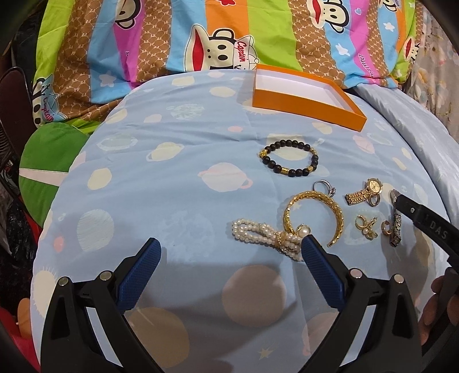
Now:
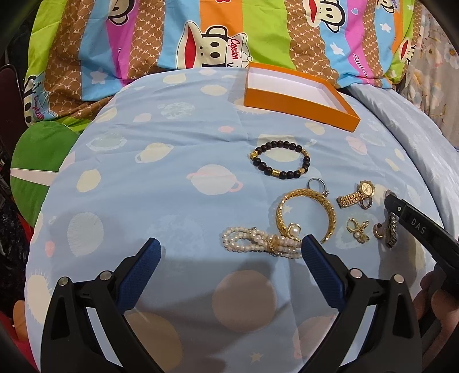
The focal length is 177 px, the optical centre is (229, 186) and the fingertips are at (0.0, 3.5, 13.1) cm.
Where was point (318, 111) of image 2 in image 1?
[326, 111]
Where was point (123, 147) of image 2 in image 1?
[134, 147]
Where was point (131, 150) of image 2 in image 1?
[142, 150]
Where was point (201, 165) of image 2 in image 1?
[211, 163]
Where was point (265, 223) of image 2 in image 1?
[273, 220]
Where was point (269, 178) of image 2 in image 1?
[278, 176]
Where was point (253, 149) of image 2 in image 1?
[262, 148]
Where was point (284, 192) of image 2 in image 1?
[292, 192]
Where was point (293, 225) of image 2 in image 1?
[303, 226]
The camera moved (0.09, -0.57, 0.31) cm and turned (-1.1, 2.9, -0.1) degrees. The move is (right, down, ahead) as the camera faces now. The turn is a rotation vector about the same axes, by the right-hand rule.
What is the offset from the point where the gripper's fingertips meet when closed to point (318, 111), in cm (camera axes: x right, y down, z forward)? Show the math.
Match in image 1: (326, 111)
Lens distortion: too large to triangulate
Estimated depth ≈ 23.9 cm
Right of the camera ≈ 14.3 cm
Down from the camera ≈ -12.0 cm
From the fingertips = (right, down, depth) - fingertips = (14.3, -12.0, 23.9) - (0.0, 3.5, 13.1) = (14.3, -15.5, 10.8) cm
Between the fingers? no
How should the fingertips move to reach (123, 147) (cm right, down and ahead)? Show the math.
Match in image 1: (134, 147)
Lens distortion: too large to triangulate
Estimated depth ≈ 18.8 cm
Right of the camera ≈ -13.1 cm
Down from the camera ≈ -4.8 cm
From the fingertips = (right, down, depth) - fingertips = (-13.1, -4.8, 18.8) - (0.0, 3.5, 13.1) = (-13.1, -8.3, 5.7) cm
Between the fingers? no
